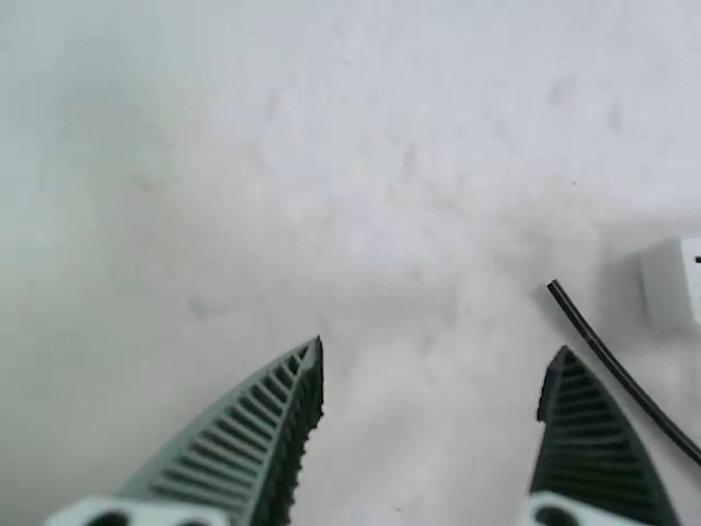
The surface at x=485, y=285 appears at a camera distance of 15.6 cm.
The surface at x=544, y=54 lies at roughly 17.1 cm from the camera.
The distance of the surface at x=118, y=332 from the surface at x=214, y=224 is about 4.6 cm.
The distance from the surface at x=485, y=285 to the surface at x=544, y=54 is 8.4 cm.
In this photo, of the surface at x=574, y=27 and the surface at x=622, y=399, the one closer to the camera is the surface at x=622, y=399.
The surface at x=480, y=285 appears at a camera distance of 15.6 cm.
